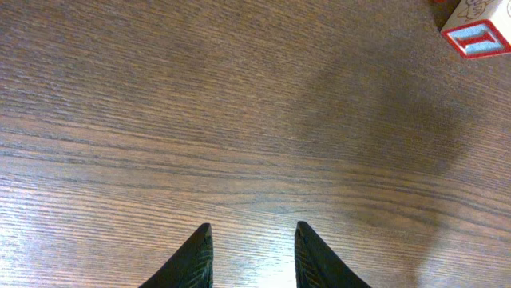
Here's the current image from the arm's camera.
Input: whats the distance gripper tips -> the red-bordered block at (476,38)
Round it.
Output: ~18 centimetres
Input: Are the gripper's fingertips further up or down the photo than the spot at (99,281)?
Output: up
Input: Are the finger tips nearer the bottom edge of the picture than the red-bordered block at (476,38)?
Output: yes
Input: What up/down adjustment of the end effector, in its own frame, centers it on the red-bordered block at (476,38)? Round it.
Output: 6 centimetres up
